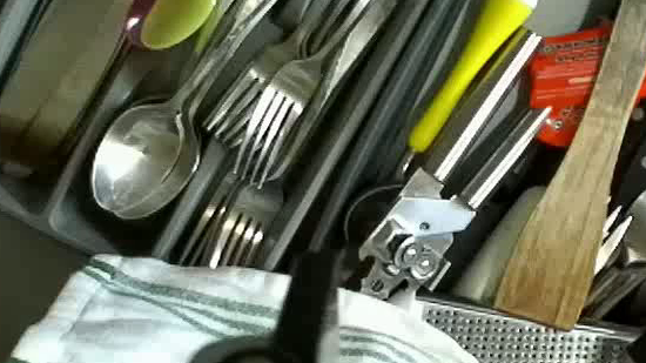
What's the camera depth reading for the spot at pixel column 222, row 324? Use a full sentence. -> The spot at pixel column 222, row 324 has a depth from the camera of 46.6 cm.
What's the camera depth reading for the spot at pixel column 503, row 167? Use a full sentence. -> The spot at pixel column 503, row 167 has a depth from the camera of 50.1 cm.
What's the camera depth reading for the spot at pixel column 31, row 128? Use a full sentence. -> The spot at pixel column 31, row 128 has a depth from the camera of 50.6 cm.
What's the camera depth reading for the spot at pixel column 135, row 322? Use a full sentence. -> The spot at pixel column 135, row 322 has a depth from the camera of 43.5 cm.
What's the camera depth reading for the spot at pixel column 132, row 262? Use a full sentence. -> The spot at pixel column 132, row 262 has a depth from the camera of 48.3 cm.
What's the camera depth reading for the spot at pixel column 128, row 327? Use a full sentence. -> The spot at pixel column 128, row 327 has a depth from the camera of 43.1 cm.
If I'm looking through this camera, how far away is the spot at pixel column 418, row 42? Use a full sentence. -> The spot at pixel column 418, row 42 is at a depth of 48.3 cm.
Q: distance between the spot at pixel column 128, row 327 and the spot at pixel column 31, row 128? Use a full sentence. -> The straight-line distance between the spot at pixel column 128, row 327 and the spot at pixel column 31, row 128 is 14.4 cm.
